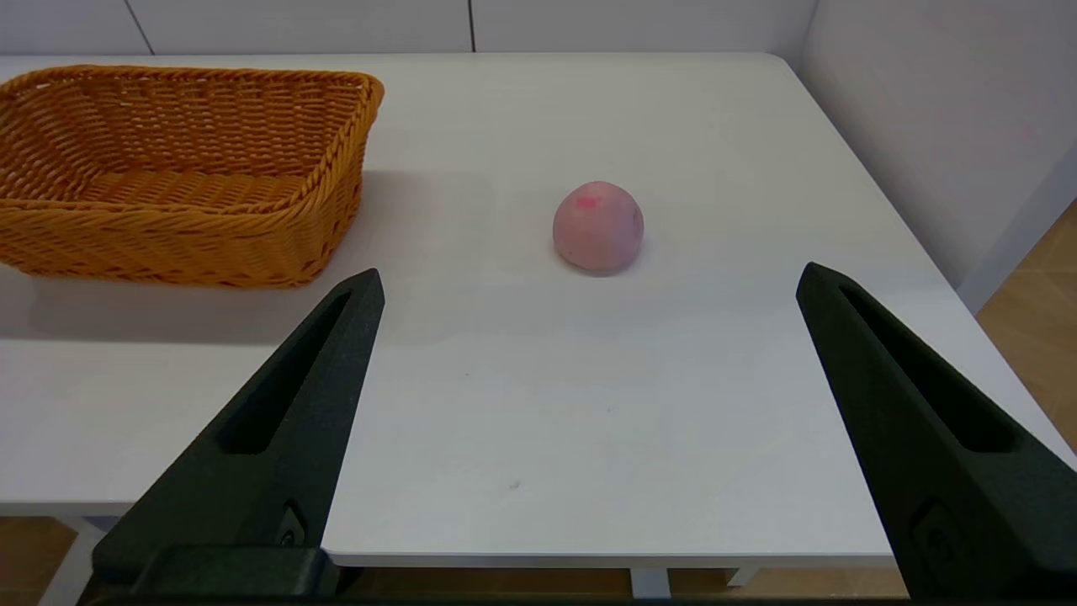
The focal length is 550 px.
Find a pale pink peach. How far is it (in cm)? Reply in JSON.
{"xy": [598, 225], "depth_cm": 35.9}
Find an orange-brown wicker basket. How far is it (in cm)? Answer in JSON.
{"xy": [181, 172], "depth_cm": 46.9}
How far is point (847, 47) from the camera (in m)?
0.559
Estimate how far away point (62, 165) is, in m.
0.435
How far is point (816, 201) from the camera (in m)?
0.446
